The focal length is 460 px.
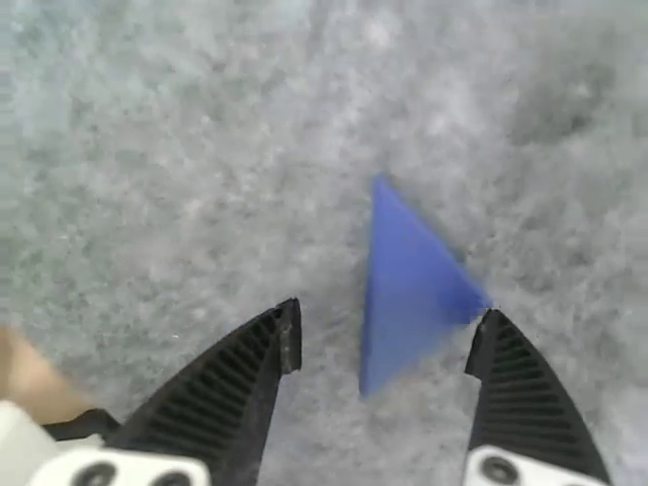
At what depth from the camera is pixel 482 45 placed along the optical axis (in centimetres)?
10.8

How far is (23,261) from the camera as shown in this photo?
0.389 feet

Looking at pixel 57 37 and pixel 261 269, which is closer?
pixel 57 37

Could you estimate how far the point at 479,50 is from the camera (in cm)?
10.8

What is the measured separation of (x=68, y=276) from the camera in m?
0.12

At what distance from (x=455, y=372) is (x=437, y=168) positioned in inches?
2.61

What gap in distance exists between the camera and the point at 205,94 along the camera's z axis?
10.6 centimetres

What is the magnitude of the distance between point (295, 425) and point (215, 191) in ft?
0.27

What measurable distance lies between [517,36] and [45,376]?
0.16 meters

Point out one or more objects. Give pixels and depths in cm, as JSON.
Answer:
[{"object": "small blue triangle", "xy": [410, 289], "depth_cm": 12.4}]

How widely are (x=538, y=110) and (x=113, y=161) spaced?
10.5 cm

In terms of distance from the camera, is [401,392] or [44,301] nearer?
[44,301]

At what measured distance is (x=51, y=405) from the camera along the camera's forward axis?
0.463ft

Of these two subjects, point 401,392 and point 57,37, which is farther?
point 401,392

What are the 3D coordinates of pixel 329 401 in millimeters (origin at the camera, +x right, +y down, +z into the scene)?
(-1, 50, 145)

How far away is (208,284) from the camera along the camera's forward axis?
12.5 centimetres

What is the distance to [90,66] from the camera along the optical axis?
0.10 meters

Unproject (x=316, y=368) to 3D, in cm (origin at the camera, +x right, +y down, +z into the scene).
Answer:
(-0.5, 3.8, 14.0)
